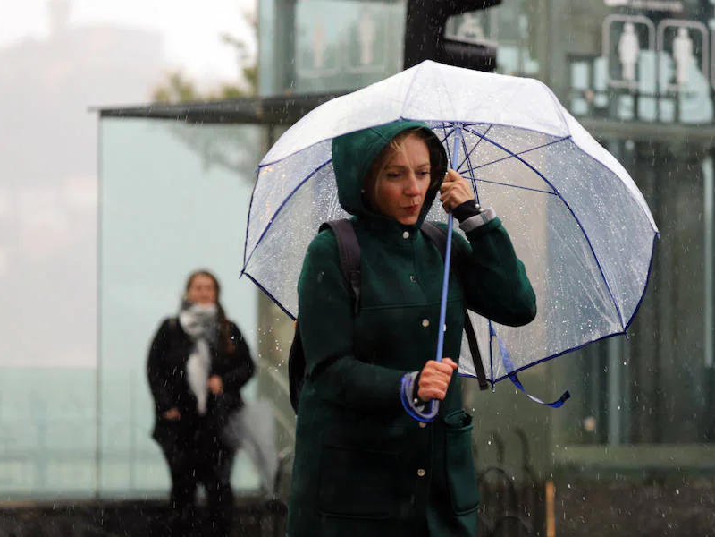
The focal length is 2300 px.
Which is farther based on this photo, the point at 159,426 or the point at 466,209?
the point at 159,426

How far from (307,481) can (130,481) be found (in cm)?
1148

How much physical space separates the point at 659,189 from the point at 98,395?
481 cm

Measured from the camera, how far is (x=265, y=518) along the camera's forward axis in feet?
54.2

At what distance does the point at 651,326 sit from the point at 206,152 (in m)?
3.93

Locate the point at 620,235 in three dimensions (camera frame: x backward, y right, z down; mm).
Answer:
(-6813, 779, -97)

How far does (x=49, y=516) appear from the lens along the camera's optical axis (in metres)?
17.2

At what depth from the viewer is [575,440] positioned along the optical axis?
17820 mm

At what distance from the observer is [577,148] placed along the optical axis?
6.73 meters

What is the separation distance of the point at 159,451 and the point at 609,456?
11.9 ft

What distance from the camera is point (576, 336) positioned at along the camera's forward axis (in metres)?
6.99

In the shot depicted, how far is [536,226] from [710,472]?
11394 mm

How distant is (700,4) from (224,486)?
18.7ft

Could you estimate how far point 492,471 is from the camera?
675 inches

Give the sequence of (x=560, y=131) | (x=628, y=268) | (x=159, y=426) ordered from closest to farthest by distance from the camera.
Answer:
(x=560, y=131) → (x=628, y=268) → (x=159, y=426)

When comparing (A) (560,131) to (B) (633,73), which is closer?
(A) (560,131)

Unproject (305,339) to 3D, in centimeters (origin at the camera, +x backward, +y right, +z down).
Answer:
(-582, -13, 18)

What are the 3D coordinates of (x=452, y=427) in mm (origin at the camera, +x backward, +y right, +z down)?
(-5983, 247, 412)

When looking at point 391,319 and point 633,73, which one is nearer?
point 391,319

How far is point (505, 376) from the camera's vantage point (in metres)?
6.91

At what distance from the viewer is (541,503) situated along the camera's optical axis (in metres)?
17.0

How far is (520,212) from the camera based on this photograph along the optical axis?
7427 mm

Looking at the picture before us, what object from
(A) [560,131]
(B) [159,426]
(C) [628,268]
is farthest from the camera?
(B) [159,426]
